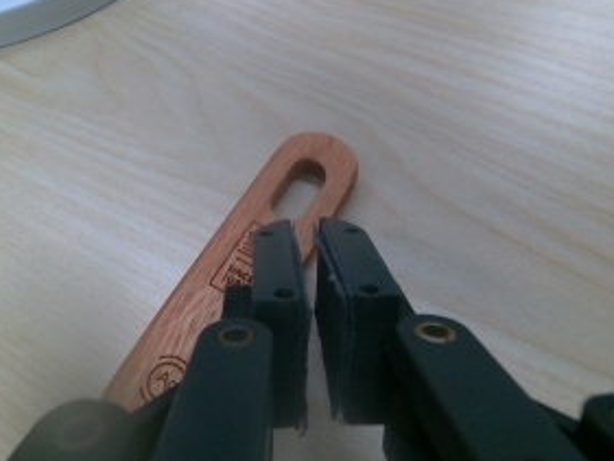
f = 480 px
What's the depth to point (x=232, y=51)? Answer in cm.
15.7cm

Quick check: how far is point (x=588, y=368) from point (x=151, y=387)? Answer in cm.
10.0cm

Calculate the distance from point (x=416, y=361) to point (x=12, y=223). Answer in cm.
11.6cm

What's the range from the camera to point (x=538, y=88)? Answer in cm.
15.6cm

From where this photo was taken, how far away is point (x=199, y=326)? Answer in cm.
9.1cm

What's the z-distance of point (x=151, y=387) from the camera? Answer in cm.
8.6cm

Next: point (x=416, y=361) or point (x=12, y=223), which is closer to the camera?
Point (x=416, y=361)

